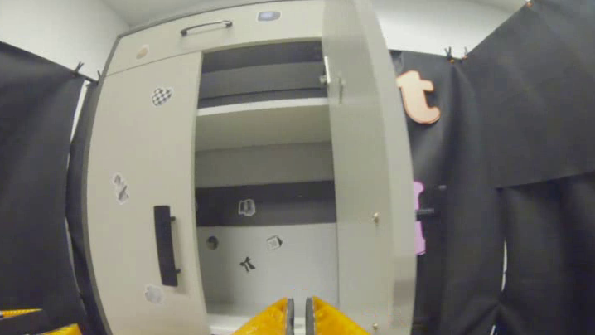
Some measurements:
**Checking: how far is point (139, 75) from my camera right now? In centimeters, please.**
46.8

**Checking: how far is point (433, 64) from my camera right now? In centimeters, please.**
106.5

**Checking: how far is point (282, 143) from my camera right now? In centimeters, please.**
67.2

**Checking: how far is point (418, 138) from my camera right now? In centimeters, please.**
100.8

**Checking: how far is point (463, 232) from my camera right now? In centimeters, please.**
90.5

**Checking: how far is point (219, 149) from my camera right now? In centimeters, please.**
68.9

